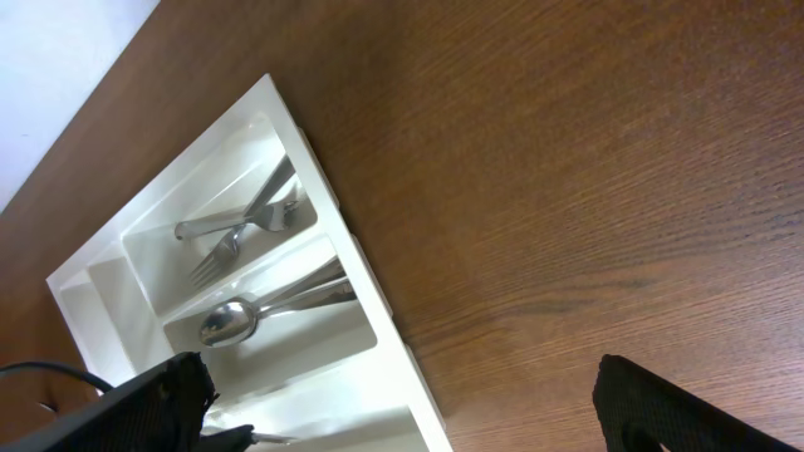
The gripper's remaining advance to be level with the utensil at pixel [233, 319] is 25 cm.
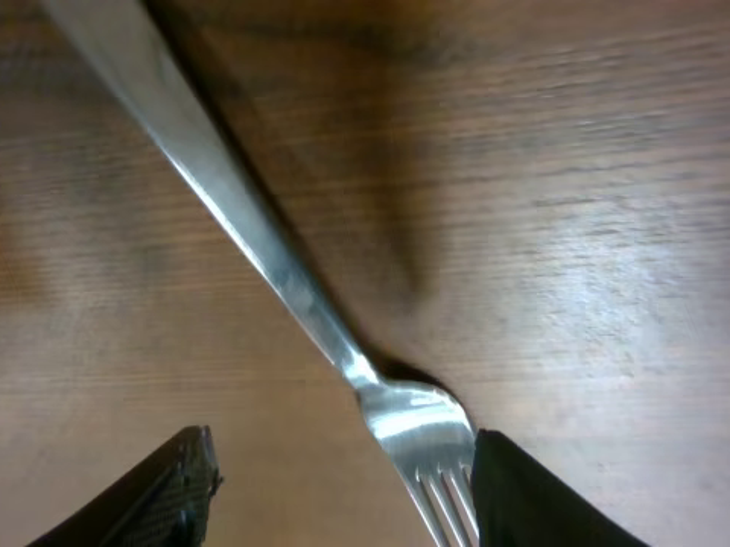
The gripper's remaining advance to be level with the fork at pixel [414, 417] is 3 cm.
